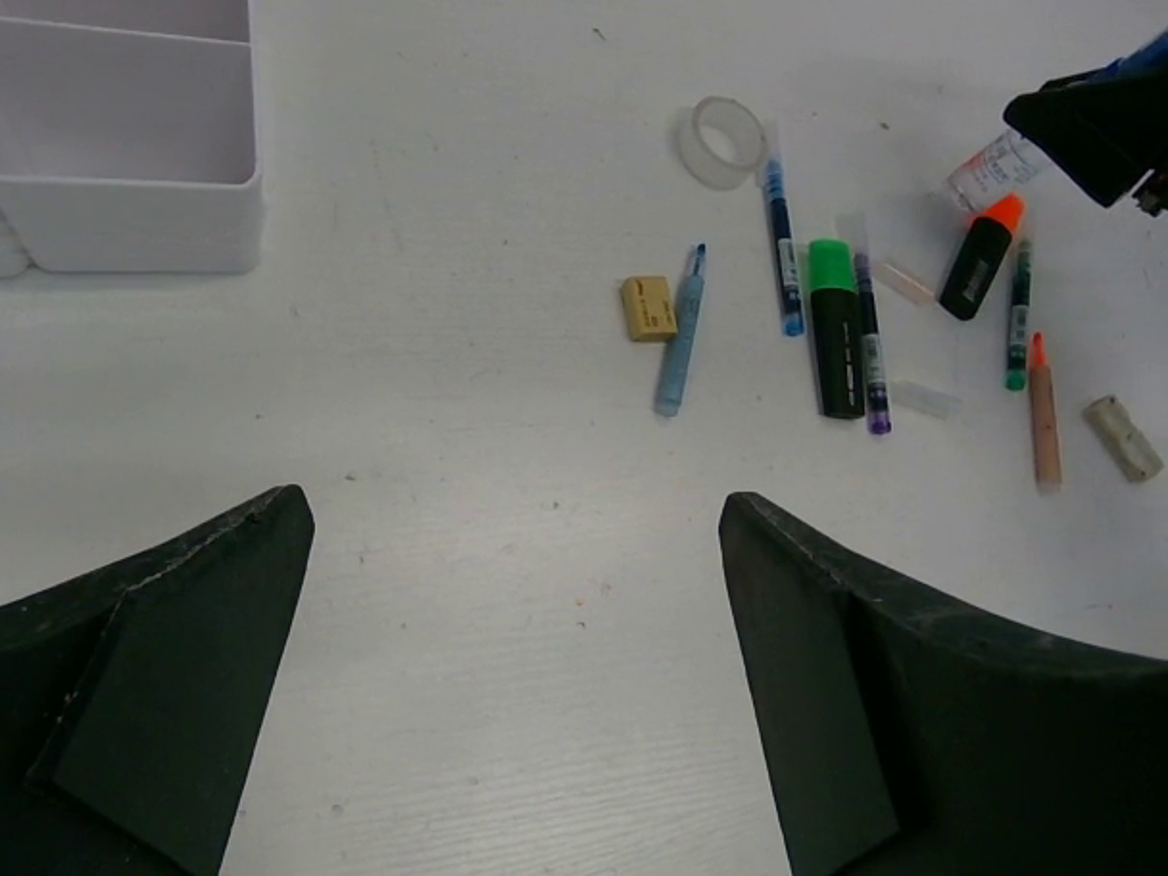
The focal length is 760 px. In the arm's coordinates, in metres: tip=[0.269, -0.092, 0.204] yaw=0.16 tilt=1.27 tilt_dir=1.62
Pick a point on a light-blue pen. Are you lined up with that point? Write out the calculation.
Light-blue pen: pixel (675, 371)
Going straight down, the gripper lands at: (386, 616)
Gap right in the picture ~ 0.134 m
Gap up in the picture ~ 0.124 m
Picture right, in the arm's axes = (cos(yaw), sin(yaw)) = (cos(0.16), sin(0.16)) = (0.987, 0.159)
Picture up, in the arm's axes = (-sin(yaw), cos(yaw)) = (-0.159, 0.987)
Move = gap right * picture right + gap up * picture up = 0.134 * (0.987, 0.159) + 0.124 * (-0.159, 0.987) = (0.113, 0.144) m
New position = tip + move = (0.269, -0.092) + (0.113, 0.144) = (0.382, 0.052) m
Distance to move = sqrt(0.113**2 + 0.144**2) = 0.183 m
Lined up (within 0.02 m)? 0.183 >= 0.02, so no
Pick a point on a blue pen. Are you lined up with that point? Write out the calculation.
Blue pen: pixel (777, 202)
Going straight down, the gripper lands at: (386, 616)
Gap right in the picture ~ 0.207 m
Gap up in the picture ~ 0.243 m
Picture right, in the arm's axes = (cos(yaw), sin(yaw)) = (cos(0.16), sin(0.16)) = (0.987, 0.159)
Picture up, in the arm's axes = (-sin(yaw), cos(yaw)) = (-0.159, 0.987)
Move = gap right * picture right + gap up * picture up = 0.207 * (0.987, 0.159) + 0.243 * (-0.159, 0.987) = (0.166, 0.273) m
New position = tip + move = (0.269, -0.092) + (0.166, 0.273) = (0.435, 0.181) m
Distance to move = sqrt(0.166**2 + 0.273**2) = 0.320 m
Lined up (within 0.02 m)? 0.320 >= 0.02, so no
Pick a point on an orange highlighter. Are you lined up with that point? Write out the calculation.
Orange highlighter: pixel (1046, 444)
Going straight down, the gripper lands at: (386, 616)
Gap right in the picture ~ 0.382 m
Gap up in the picture ~ 0.112 m
Picture right, in the arm's axes = (cos(yaw), sin(yaw)) = (cos(0.16), sin(0.16)) = (0.987, 0.159)
Picture up, in the arm's axes = (-sin(yaw), cos(yaw)) = (-0.159, 0.987)
Move = gap right * picture right + gap up * picture up = 0.382 * (0.987, 0.159) + 0.112 * (-0.159, 0.987) = (0.359, 0.171) m
New position = tip + move = (0.269, -0.092) + (0.359, 0.171) = (0.628, 0.079) m
Distance to move = sqrt(0.359**2 + 0.171**2) = 0.398 m
Lined up (within 0.02 m)? 0.398 >= 0.02, so no
